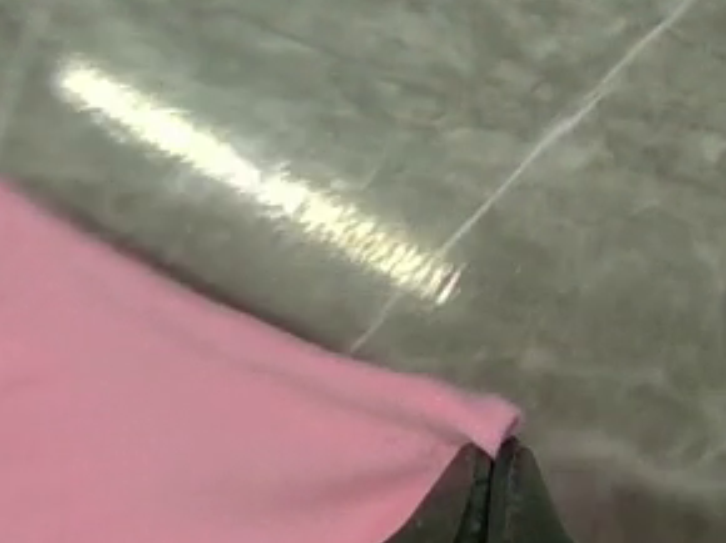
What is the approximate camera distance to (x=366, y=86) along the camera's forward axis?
303mm

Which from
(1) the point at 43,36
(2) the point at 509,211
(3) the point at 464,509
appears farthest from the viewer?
(1) the point at 43,36

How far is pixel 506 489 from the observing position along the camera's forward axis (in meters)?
0.121

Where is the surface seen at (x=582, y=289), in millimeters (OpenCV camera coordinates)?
(63, 5, 278)

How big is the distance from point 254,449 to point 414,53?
12.5 centimetres

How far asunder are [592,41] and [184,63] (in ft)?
0.409

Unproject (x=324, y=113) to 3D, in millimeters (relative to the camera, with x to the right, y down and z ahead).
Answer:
(-11, -47, 306)

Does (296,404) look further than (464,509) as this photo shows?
Yes

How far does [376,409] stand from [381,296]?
0.040 metres

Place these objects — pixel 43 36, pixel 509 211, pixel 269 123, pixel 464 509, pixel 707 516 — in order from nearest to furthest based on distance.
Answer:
pixel 464 509 → pixel 707 516 → pixel 509 211 → pixel 269 123 → pixel 43 36

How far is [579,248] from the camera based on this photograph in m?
0.280

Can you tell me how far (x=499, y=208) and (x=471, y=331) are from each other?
0.120ft

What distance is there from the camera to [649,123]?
27.9 cm

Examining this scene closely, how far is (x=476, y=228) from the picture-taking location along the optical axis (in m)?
0.289

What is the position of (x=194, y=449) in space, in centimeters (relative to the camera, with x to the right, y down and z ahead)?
(-4.7, 5.1, 28.8)

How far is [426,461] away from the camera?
25.9cm

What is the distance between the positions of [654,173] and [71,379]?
0.180 metres

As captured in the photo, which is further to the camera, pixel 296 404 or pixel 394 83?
pixel 394 83

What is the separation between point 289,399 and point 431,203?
0.230 ft

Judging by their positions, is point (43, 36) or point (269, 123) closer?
point (269, 123)

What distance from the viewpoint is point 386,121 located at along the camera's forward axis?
300 mm

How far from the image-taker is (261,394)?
28.2 centimetres

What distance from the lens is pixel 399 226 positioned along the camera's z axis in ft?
0.968
